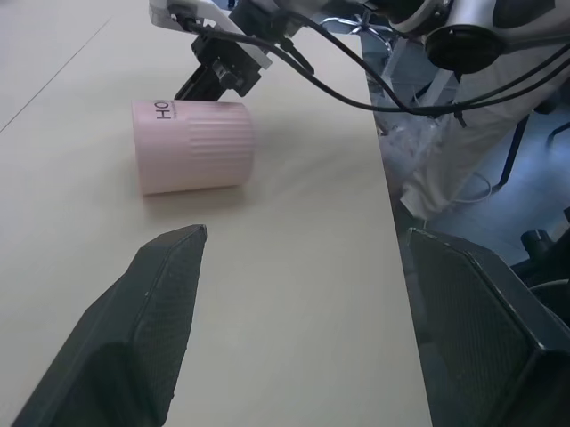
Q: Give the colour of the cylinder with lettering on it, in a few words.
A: Pale pink
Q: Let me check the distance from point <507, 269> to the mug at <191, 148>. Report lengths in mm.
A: 251
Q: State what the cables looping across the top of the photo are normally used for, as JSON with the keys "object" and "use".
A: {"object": "cables", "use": "carrying power or signals"}
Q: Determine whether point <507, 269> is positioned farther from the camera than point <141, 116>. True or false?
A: false
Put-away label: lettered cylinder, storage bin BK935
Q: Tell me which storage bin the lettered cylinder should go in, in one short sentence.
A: It should go in storage bin BK935.
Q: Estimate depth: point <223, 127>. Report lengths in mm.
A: 285
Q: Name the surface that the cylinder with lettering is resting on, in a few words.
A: A pale, smooth tabletop
